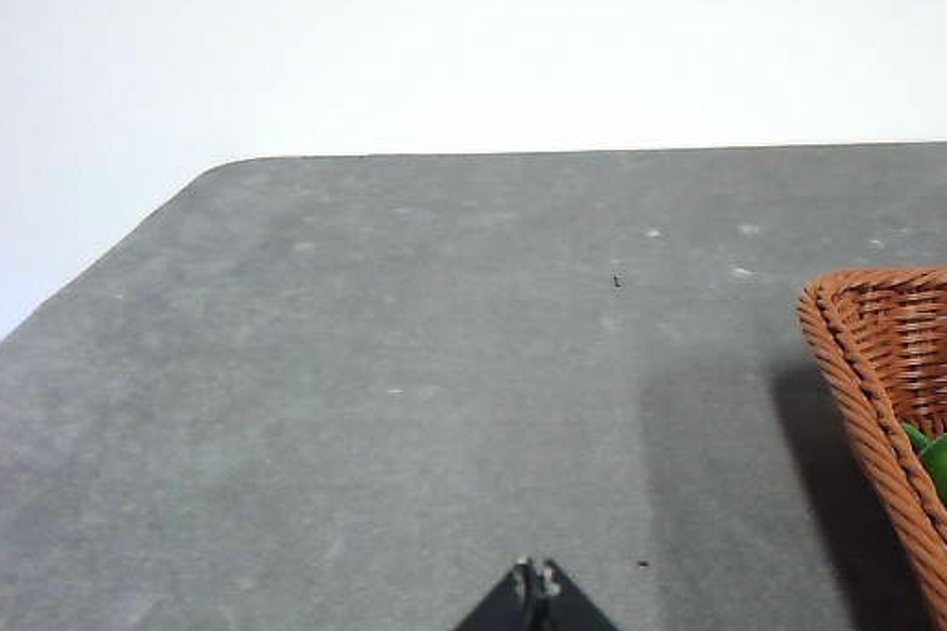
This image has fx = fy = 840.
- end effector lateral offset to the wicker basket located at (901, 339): right by 15.5 cm
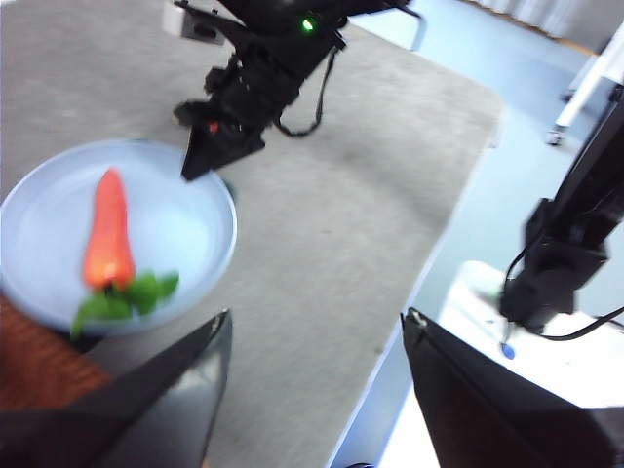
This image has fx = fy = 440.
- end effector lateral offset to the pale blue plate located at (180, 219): left by 15.6 cm
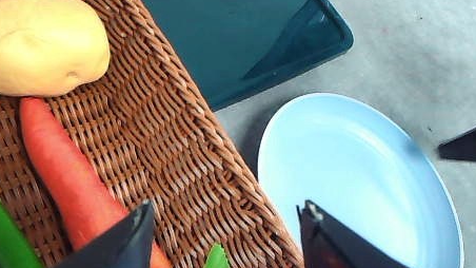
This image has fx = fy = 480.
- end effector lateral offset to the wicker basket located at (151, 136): left by 5.2 cm
